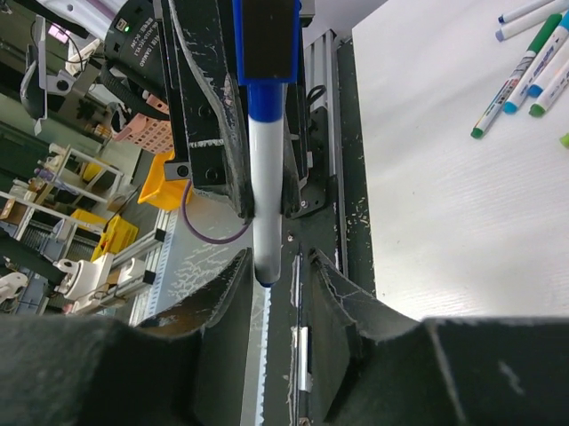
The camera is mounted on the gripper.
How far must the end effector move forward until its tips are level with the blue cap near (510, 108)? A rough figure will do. 8 inches
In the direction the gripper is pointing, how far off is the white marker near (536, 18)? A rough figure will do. 12 inches
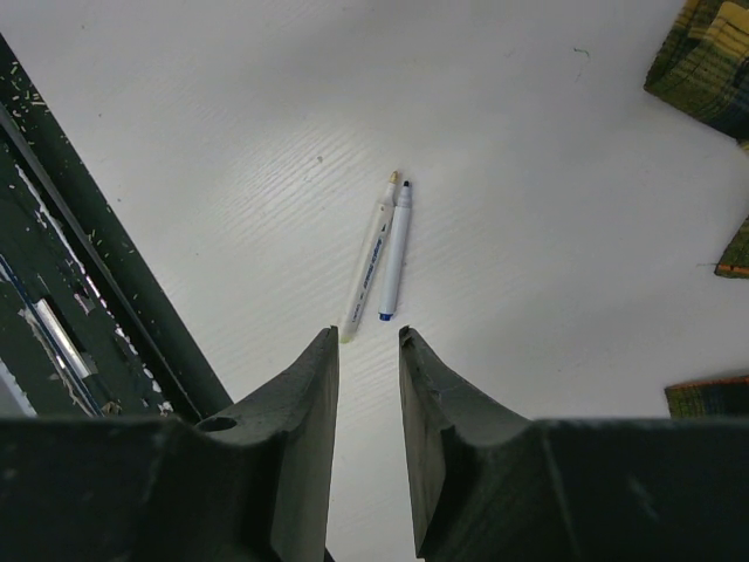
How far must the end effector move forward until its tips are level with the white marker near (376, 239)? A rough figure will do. 4 inches
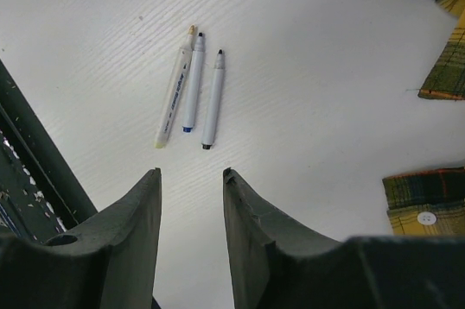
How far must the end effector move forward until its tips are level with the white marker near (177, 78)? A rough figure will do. 6 inches
